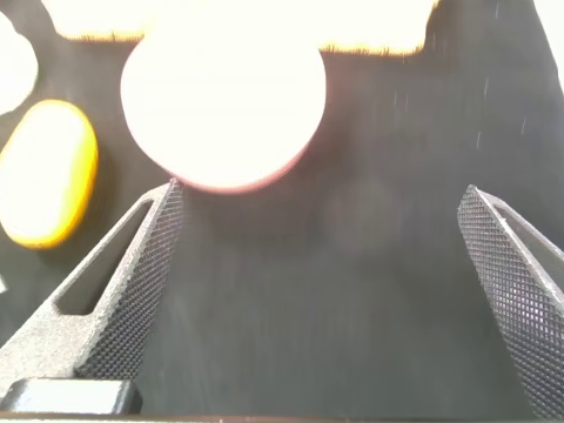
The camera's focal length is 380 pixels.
Comparing the surface at (377, 71) and the surface at (47, 252), the smaller distance from the camera belongs to the surface at (47, 252).
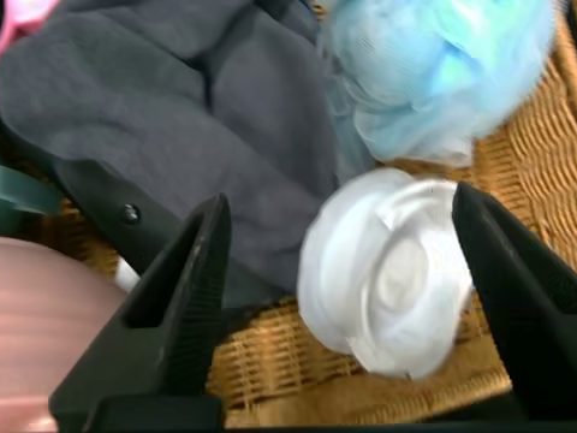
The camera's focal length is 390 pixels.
Comparing the surface at (22, 339) and the surface at (531, 149), the smaller distance from the camera belongs to the surface at (22, 339).
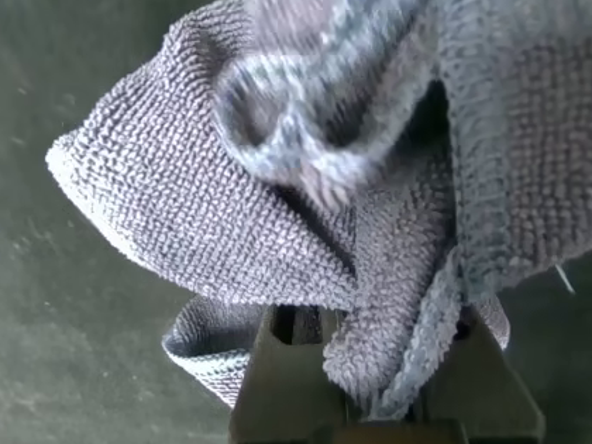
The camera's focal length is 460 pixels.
Comparing the surface at (13, 162) and the surface at (44, 6), the smaller distance from the camera belongs to the surface at (44, 6).
